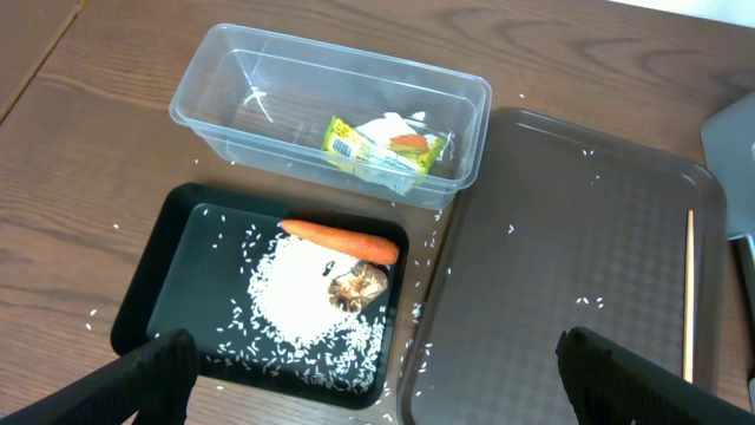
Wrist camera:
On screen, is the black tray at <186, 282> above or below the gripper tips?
Above
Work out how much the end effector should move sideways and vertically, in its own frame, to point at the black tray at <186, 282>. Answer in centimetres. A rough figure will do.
left 21 / down 18
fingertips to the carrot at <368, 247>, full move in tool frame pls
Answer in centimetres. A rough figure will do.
left 1 / down 14 / forward 28
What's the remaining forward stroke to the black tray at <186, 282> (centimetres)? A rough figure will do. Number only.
27
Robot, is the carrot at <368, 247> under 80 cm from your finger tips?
Yes
